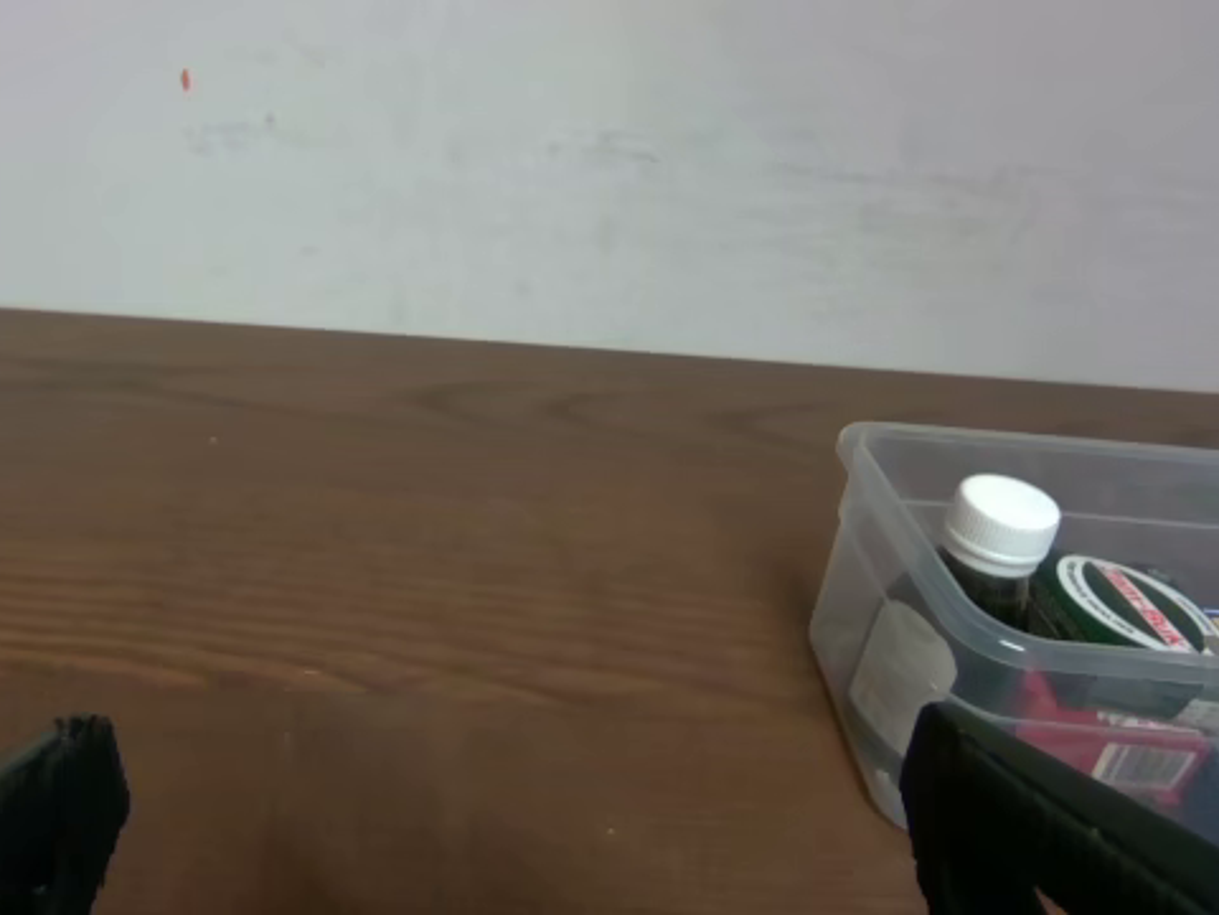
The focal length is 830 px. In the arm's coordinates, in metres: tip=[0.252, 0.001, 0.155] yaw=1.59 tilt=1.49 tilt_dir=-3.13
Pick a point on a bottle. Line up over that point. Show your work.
Bottle: at (996, 550)
Spot straight below the gripper: below the image
Gap right in the image: about 0.162 m
Gap up in the image: about 0.141 m
Image right, in the arm's axes = (cos(yaw), sin(yaw)) = (cos(1.59), sin(1.59)) = (-0.019, 1.000)
Image up, in the arm's axes = (-sin(yaw), cos(yaw)) = (-1.000, -0.019)
Move = gap right * image right + gap up * image up = 0.162 * (-0.019, 1.000) + 0.141 * (-1.000, -0.019) = (-0.144, 0.159) m
Goal = tip + move = (0.252, 0.001) + (-0.144, 0.159) = (0.108, 0.160) m
Length of the move = sqrt((-0.144)^2 + 0.159^2) = 0.215 m
Lined up before moving (within 0.02 m)? 0.215 >= 0.02, so no
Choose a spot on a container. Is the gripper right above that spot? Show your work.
Container: at (869, 634)
Spot straight below the gripper: below the image
Gap right in the image: about 0.148 m
Gap up in the image: about 0.162 m
Image right, in the arm's axes = (cos(yaw), sin(yaw)) = (cos(1.59), sin(1.59)) = (-0.019, 1.000)
Image up, in the arm's axes = (-sin(yaw), cos(yaw)) = (-1.000, -0.019)
Move = gap right * image right + gap up * image up = 0.148 * (-0.019, 1.000) + 0.162 * (-1.000, -0.019) = (-0.165, 0.145) m
Goal = tip + move = (0.252, 0.001) + (-0.165, 0.145) = (0.087, 0.146) m
Length of the move = sqrt((-0.165)^2 + 0.145^2) = 0.220 m
Lined up (within 0.02 m)? 0.220 >= 0.02, so no
